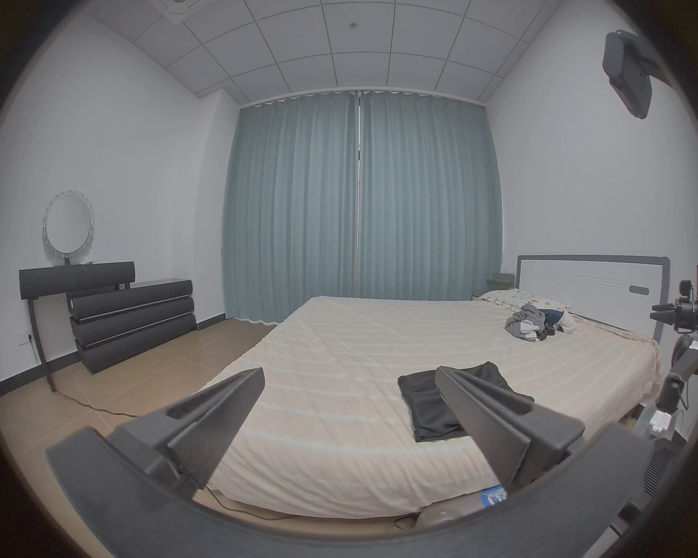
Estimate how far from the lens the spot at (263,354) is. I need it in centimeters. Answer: 57.4 cm.
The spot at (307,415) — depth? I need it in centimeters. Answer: 34.3 cm.
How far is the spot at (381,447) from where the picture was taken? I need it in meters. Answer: 0.269 m.
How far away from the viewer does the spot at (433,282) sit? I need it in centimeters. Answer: 191.5 cm.
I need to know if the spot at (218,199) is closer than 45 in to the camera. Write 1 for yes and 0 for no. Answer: 0
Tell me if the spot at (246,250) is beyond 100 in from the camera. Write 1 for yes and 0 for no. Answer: 0
